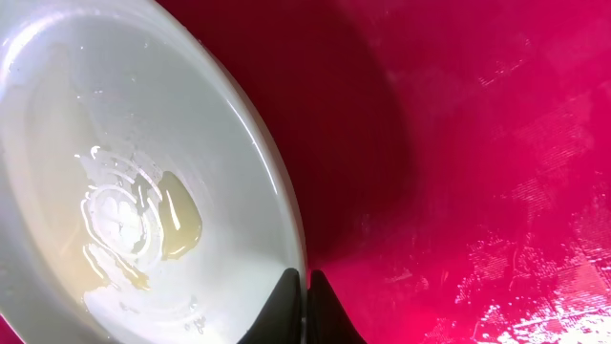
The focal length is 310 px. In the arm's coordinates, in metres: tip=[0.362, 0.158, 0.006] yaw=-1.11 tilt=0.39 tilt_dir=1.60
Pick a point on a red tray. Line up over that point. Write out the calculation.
Red tray: at (477, 143)
Where the gripper would land: (315, 263)
Gap right in the image ≈ 0.044 m
Gap up in the image ≈ 0.044 m
Image right, in the arm's axes = (cos(yaw), sin(yaw)) = (cos(-1.11), sin(-1.11)) = (0.445, -0.896)
Image up, in the arm's axes = (-sin(yaw), cos(yaw)) = (0.896, 0.445)
Move = gap right · image right + gap up · image up = 0.044 · (0.445, -0.896) + 0.044 · (0.896, 0.445) = (0.059, -0.020) m
Target = tip + move = (0.362, 0.158) + (0.059, -0.020) = (0.421, 0.138) m
Length of the move = √(0.059² + (-0.020)²) = 0.062 m
Lined up before the move (within 0.02 m)? 0.062 ≥ 0.02, so no
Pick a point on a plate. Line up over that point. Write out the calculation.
Plate: at (114, 172)
Where the gripper would land: (315, 263)
Gap right in the image ≈ -0.090 m
Gap up in the image ≈ 0.023 m
Image right, in the arm's axes = (cos(yaw), sin(yaw)) = (cos(-1.11), sin(-1.11)) = (0.445, -0.896)
Image up, in the arm's axes = (-sin(yaw), cos(yaw)) = (0.896, 0.445)
Move = gap right · image right + gap up · image up = -0.090 · (0.445, -0.896) + 0.023 · (0.896, 0.445) = (-0.019, 0.091) m
Target = tip + move = (0.362, 0.158) + (-0.019, 0.091) = (0.343, 0.249) m
Length of the move = √((-0.019)² + 0.091²) = 0.093 m
Lined up before the move (within 0.02 m)? 0.093 ≥ 0.02, so no
